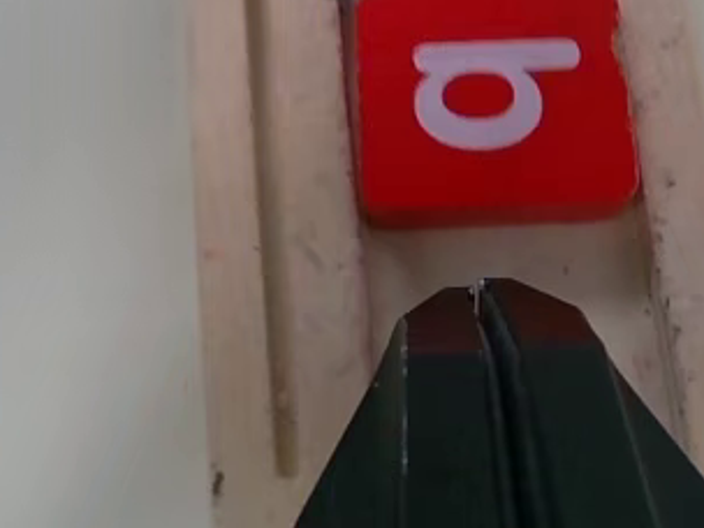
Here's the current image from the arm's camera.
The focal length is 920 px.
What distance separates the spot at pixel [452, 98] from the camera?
about 10.5 centimeters
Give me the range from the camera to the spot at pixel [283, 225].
about 10.8 centimeters
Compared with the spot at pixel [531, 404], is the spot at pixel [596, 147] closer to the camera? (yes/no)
no
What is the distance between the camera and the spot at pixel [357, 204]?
about 10.8 centimeters
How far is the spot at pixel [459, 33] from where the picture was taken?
about 10.6 centimeters
